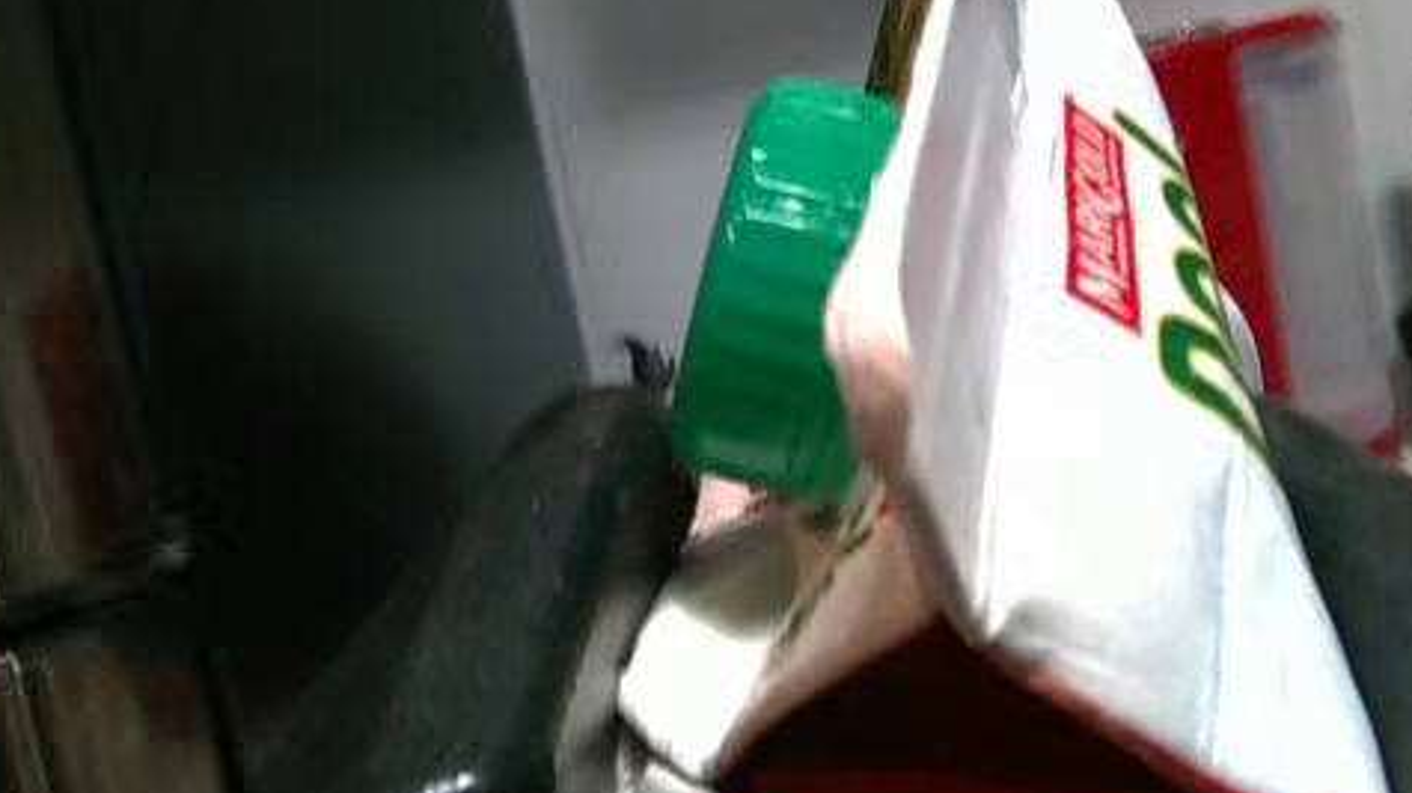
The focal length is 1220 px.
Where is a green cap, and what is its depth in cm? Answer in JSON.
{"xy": [759, 396], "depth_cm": 8.2}
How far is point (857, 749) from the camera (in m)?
0.062
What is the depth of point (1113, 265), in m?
0.069
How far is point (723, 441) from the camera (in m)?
0.084
